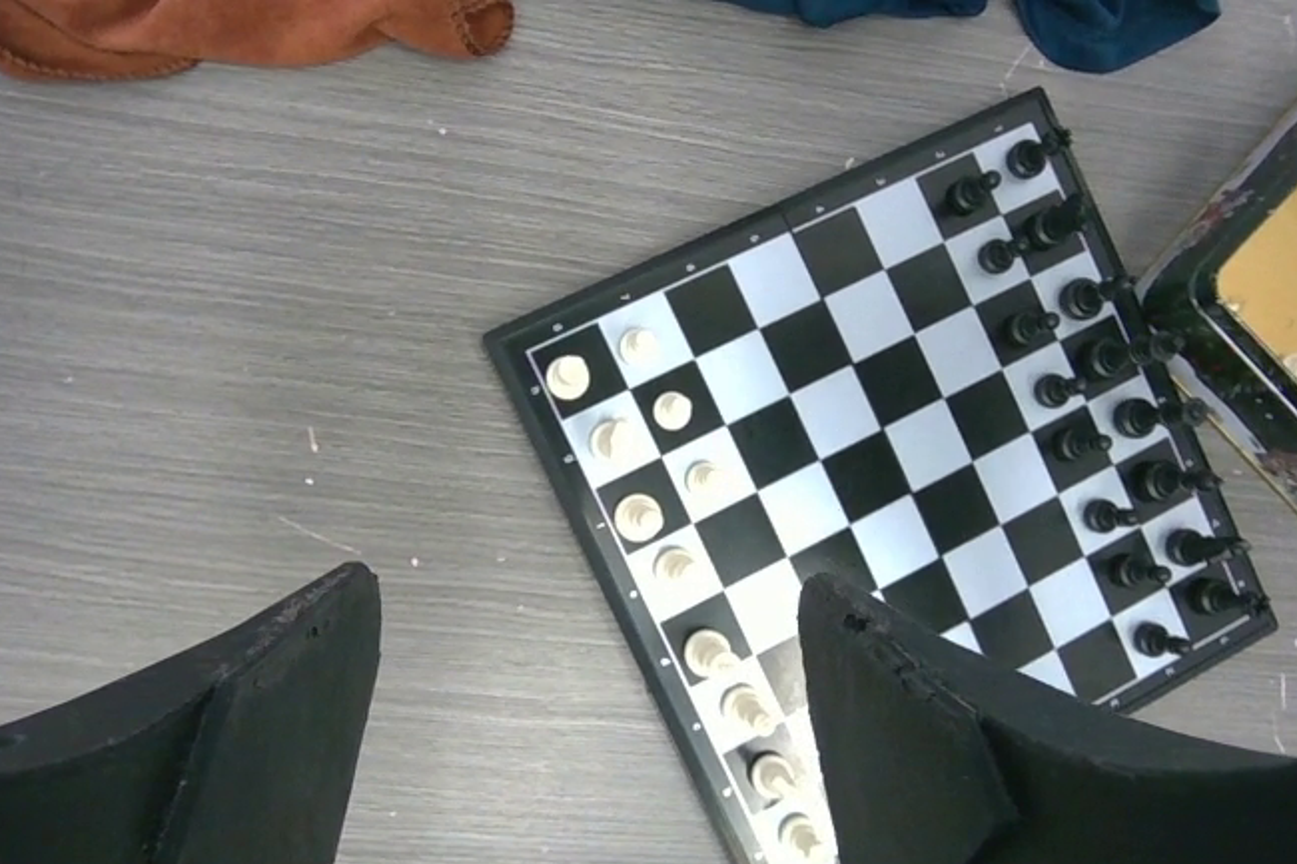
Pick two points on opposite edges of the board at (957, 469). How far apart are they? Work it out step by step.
Actual size ~ 27.9 cm
Edges: (624, 628), (1166, 371)
Size in pixels = sqrt((1166 - 624)**2 + (628 - 371)**2) = 600 px
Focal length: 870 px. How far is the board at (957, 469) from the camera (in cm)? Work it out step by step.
Distance = focal length * actual size / size in pixels = 870 * 27.9 / 600 = 40.5 cm
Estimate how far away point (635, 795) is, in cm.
38.2
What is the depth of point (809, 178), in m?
0.395
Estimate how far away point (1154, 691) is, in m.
0.397
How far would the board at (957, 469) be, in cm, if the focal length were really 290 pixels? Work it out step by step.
Distance = focal length * actual size / size in pixels = 290 * 27.9 / 600 = 13.5 cm
